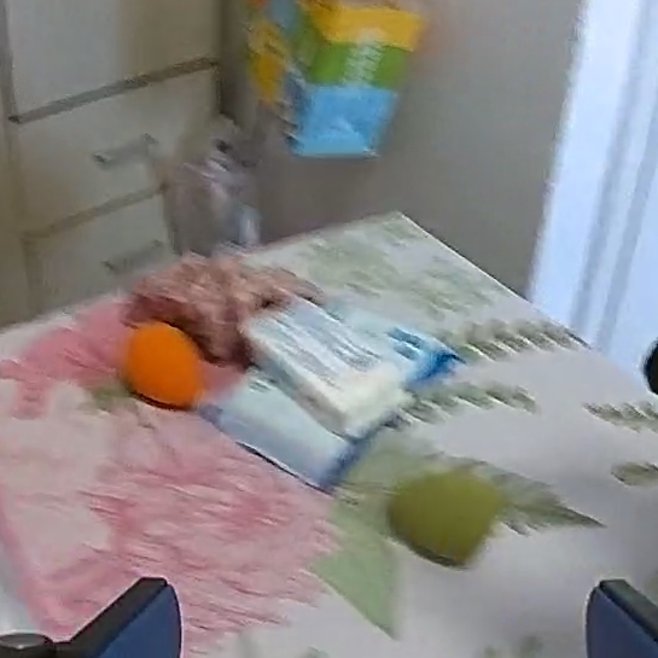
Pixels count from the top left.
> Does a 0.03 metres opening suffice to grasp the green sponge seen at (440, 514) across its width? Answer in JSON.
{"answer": false}
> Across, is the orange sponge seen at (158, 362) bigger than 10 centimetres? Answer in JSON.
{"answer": false}
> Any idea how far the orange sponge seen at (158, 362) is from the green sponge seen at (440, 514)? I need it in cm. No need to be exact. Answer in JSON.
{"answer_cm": 17}
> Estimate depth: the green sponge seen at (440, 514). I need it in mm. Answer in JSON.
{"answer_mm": 417}
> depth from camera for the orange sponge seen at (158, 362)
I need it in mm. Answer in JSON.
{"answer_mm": 472}
